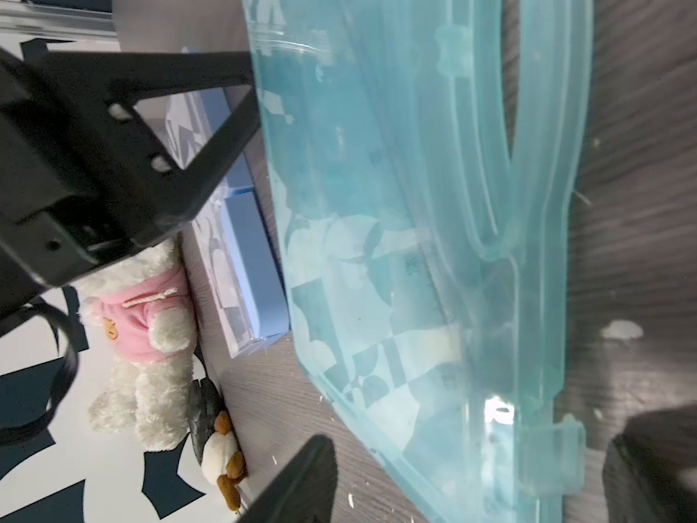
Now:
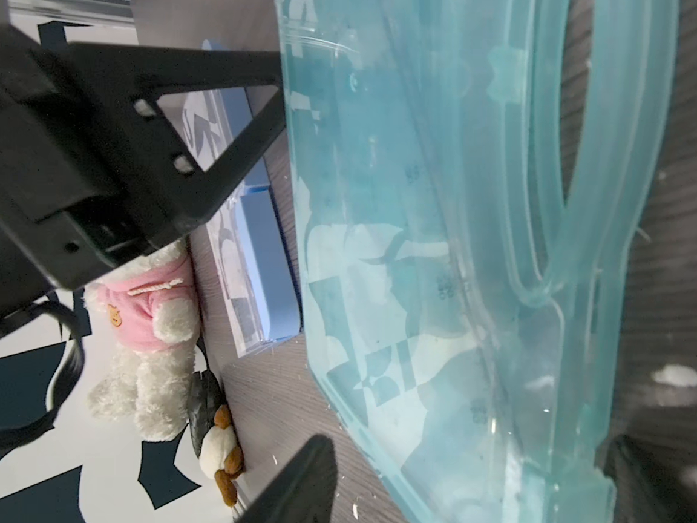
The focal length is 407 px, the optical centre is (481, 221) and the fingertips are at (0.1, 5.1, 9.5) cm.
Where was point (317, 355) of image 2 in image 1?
[304, 345]
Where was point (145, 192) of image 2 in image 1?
[124, 192]
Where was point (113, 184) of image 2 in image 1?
[92, 186]
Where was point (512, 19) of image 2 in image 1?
out of view
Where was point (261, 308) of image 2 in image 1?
[249, 307]
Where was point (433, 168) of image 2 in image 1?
[394, 150]
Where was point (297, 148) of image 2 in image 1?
[273, 145]
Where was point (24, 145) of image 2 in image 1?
[1, 150]
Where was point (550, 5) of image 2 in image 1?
out of view
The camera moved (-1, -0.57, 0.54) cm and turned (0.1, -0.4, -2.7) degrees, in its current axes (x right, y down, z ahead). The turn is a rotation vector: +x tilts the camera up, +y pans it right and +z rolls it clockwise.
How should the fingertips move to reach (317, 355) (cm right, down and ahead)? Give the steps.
Same point in image 1: (304, 345)
Lens distortion: small
Without the rotation = (304, 345) rotated by (-0.1, 0.4, 2.7) degrees = (302, 337)
Shift in y = 337 - 355 = -18 px
Pixels from centre = 337 - 221 = 116 px
Depth = (focal length · move down - pixels from centre · move ahead) / shift = (407 · (-0.57) - 116 · 0.54) / (-18) = (-231.99 - 62.64) / (-18) = -294.63 / (-18) = 16.4 cm
Right of the camera ≈ -6.6 cm
Down from the camera ≈ 5.0 cm
From the fingertips = (right, down, depth) - fingertips = (-6.6, 5.0, 16.4) - (0.1, 5.1, 9.5) = (-6.7, -0.1, 6.9) cm
Would the fingertips close on that exact spot? no
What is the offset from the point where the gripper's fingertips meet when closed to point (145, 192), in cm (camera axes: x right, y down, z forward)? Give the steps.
Same point in image 1: (124, 192)
Lens distortion: small
Without the rotation = (124, 192) rotated by (-0.1, 0.4, 2.7) degrees = (131, 176)
Shift in y = 176 - 192 = -16 px
Pixels from centre = 176 - 221 = -45 px
Depth = (focal length · move down - pixels from centre · move ahead) / shift = (407 · (-0.57) - (-45) · 0.54) / (-16) = (-231.99 - (-24.3)) / (-16) = -207.69 / (-16) = 13.0 cm
Right of the camera = (x - centre x) · depth / focal length = (145 - 481) · 13.0 / 407 = -10.7 cm
Down from the camera = (y - centre y) · depth / focal length = (192 - 221) · 13.0 / 407 = -0.9 cm
From the fingertips = (right, down, depth) - fingertips = (-10.7, -0.9, 13.0) - (0.1, 5.1, 9.5) = (-10.8, -6.0, 3.5) cm
Would the fingertips close on that exact spot? no
